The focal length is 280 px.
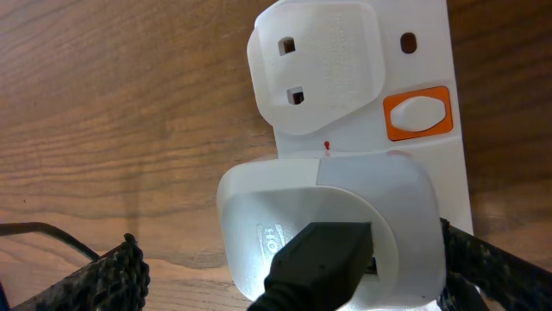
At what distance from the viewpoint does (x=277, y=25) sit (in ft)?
0.333

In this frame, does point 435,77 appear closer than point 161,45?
Yes

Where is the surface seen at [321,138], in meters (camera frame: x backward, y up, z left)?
(-0.103, 0.006, -0.018)

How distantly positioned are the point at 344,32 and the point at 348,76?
0.014 meters

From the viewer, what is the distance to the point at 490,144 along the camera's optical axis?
0.347 ft

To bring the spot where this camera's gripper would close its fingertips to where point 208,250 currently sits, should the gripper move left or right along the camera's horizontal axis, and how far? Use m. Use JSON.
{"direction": "left", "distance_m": 0.040}

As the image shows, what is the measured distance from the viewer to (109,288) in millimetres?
79

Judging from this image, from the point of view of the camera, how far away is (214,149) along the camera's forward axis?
6.16 inches

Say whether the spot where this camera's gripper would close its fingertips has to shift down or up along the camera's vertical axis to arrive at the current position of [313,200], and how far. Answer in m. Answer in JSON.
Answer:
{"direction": "up", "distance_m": 0.023}

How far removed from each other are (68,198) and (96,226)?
3.5 cm

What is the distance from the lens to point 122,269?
84mm

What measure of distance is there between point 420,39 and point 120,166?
0.187 metres

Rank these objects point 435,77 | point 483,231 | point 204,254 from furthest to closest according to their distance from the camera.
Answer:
point 204,254, point 483,231, point 435,77

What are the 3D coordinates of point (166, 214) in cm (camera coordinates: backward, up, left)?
(-18.0, -3.9, 6.9)

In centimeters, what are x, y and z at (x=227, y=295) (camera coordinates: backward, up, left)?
(-17.2, -8.7, 2.8)

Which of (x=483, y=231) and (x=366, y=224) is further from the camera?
(x=483, y=231)

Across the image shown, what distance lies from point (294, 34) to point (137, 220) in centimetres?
16.4

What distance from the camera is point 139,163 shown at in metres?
0.182

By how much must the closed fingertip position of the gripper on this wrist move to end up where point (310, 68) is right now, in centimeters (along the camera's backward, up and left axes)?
(-0.4, 6.5, -1.3)

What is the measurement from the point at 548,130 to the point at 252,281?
116 millimetres

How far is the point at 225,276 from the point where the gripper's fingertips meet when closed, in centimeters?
8.9

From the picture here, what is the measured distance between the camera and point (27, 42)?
208 mm

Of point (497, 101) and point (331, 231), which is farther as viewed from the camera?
point (497, 101)

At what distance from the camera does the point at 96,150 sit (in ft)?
0.647

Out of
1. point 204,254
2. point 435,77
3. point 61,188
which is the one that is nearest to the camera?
point 435,77

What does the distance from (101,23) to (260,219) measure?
0.565ft

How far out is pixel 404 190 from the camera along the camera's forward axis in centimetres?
7.1
